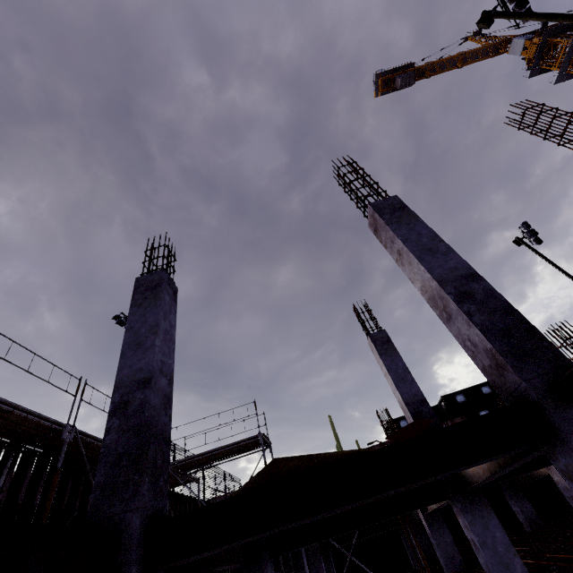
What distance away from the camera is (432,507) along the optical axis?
30.8 feet

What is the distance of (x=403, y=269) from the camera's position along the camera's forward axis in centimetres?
525

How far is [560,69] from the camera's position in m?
39.1

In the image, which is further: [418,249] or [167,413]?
[418,249]

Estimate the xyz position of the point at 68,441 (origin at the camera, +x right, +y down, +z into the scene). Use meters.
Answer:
(-5.67, 4.04, 7.46)

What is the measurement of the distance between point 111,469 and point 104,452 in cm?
27

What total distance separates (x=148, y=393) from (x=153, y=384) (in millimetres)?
148

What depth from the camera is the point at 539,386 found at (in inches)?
121

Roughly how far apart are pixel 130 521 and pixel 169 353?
2.35 m

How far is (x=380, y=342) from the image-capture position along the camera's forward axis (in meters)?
9.23

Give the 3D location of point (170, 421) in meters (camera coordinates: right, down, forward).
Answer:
(-1.72, 2.00, 4.26)

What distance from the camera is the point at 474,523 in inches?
239

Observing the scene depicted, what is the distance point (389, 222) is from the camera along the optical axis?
17.6 ft

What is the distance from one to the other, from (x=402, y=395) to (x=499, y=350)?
17.1ft

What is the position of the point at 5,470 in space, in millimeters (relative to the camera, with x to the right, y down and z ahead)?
(-6996, 4586, 7141)

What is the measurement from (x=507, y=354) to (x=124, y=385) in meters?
5.06

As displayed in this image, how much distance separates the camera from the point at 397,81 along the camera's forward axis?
150 feet

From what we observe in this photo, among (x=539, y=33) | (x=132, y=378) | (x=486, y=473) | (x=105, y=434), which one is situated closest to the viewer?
(x=105, y=434)

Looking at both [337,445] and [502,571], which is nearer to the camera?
[502,571]

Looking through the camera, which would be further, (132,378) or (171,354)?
(171,354)

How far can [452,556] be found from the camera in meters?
9.23

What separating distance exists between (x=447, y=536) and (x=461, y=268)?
1043cm

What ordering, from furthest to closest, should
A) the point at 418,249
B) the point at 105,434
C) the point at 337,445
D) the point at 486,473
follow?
1. the point at 337,445
2. the point at 486,473
3. the point at 418,249
4. the point at 105,434
